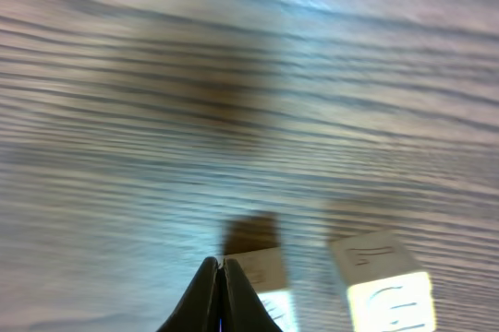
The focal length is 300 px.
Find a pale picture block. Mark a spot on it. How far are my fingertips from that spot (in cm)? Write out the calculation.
Where the fingertips would meet: pixel (218, 274), depth ≈ 9.5 cm
Pale picture block: pixel (383, 276), depth ≈ 11.3 cm
Forward = object depth − fingertip depth = 11.3 − 9.5 = 1.8 cm
Right of the fingertips ≈ 6.2 cm
Down from the fingertips ≈ 0.7 cm
Straight-line distance = √(forward² + right² + down²) = √(1.8² + 6.2² + 0.7²) = 6.5 cm
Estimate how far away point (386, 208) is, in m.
0.134
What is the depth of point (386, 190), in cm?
13.2
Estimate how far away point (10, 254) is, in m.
0.154
